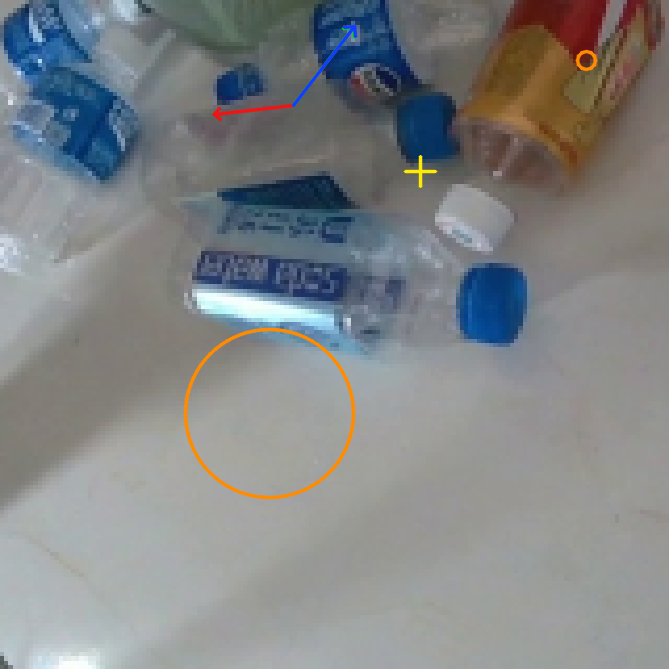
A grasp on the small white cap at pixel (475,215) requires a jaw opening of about 2.9 centimeters.
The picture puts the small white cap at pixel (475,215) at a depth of 32.9 centimeters.
